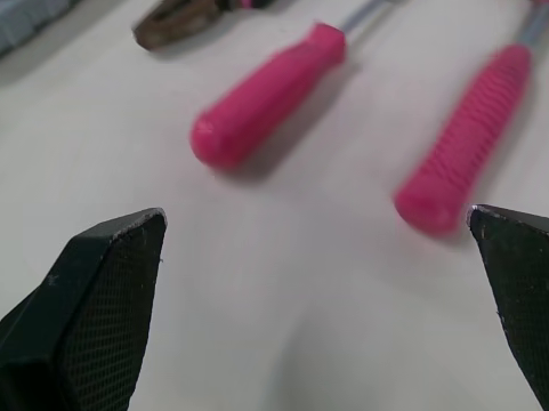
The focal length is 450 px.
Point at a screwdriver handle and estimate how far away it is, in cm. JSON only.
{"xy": [236, 125], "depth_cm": 16.5}
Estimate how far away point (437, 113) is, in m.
0.18
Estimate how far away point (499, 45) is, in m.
0.20
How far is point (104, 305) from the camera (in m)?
0.07
